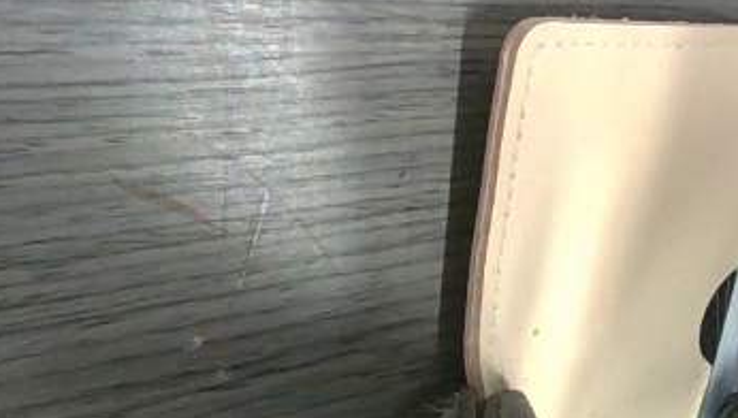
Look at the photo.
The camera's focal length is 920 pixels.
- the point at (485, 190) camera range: 13 centimeters
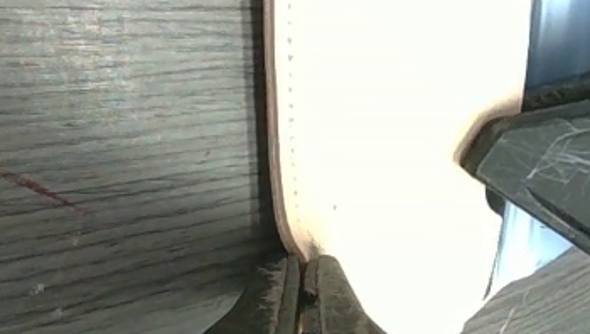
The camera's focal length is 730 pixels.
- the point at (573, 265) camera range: 25 centimeters
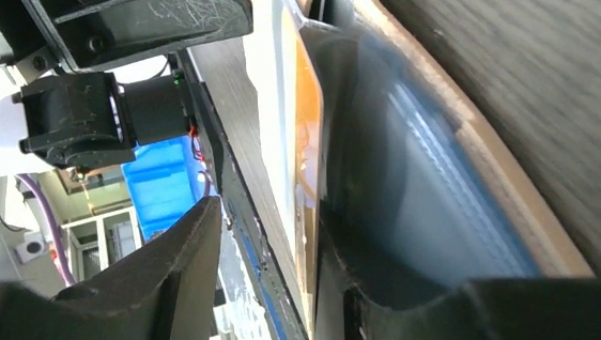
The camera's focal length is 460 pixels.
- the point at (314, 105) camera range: 11 centimeters
